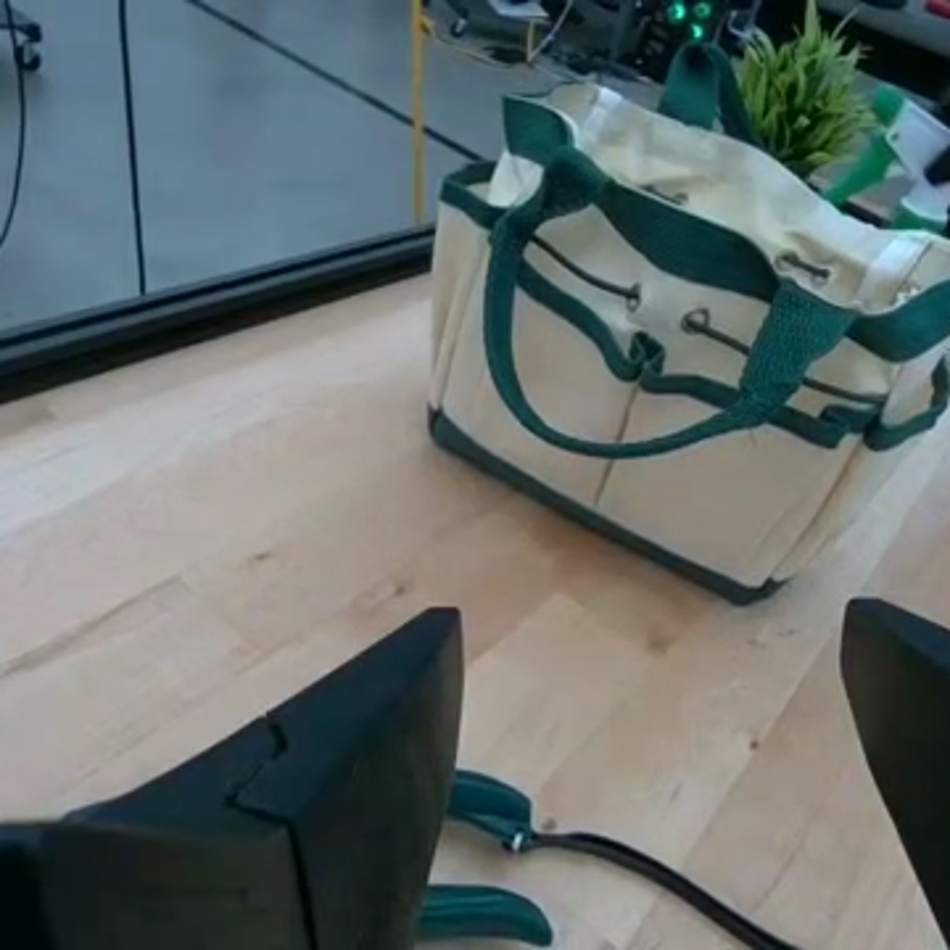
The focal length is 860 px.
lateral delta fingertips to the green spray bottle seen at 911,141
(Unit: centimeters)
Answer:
Right: 17.4 centimeters
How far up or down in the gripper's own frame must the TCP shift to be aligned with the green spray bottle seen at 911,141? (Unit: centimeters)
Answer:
Up: 7.3 centimeters
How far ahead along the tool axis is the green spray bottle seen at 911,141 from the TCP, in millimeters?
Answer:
About 400 millimeters
